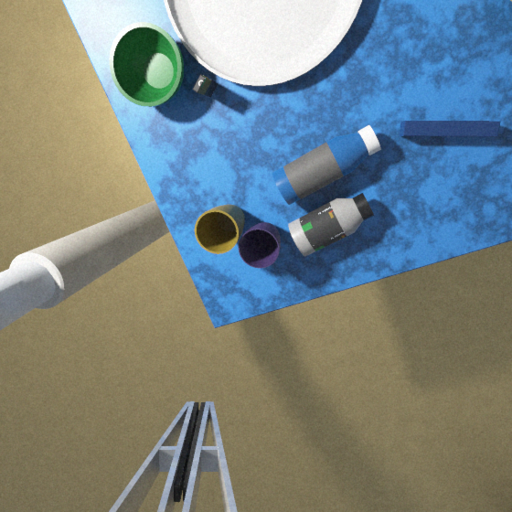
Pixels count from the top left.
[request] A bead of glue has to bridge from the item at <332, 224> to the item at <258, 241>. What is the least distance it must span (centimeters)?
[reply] 1.4
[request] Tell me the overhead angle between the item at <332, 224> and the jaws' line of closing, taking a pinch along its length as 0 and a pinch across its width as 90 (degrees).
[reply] 31
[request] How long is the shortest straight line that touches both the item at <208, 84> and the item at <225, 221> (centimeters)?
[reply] 12.4
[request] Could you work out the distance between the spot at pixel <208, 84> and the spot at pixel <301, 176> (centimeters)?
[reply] 14.4
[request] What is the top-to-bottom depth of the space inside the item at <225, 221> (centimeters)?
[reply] 6.9
